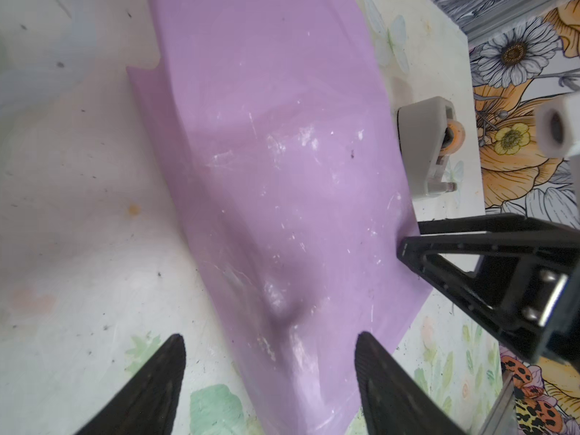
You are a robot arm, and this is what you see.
The distance between the lens and the spot at pixel 286,34 is 10.3 centimetres.
The direct distance between the spot at pixel 520,243 and the spot at pixel 126,203 works out to 21.7 centimetres.
From the camera, the spot at pixel 38,341 is more distant than the spot at pixel 406,400 by 4.4 centimetres.
Seen from the camera, the spot at pixel 520,243 lies at a depth of 13.9 centimetres.
Between the spot at pixel 273,59 and the spot at pixel 286,34, the distance is 1.5 centimetres.
Between the spot at pixel 406,400 and the spot at pixel 324,390, the distance is 6.3 centimetres.
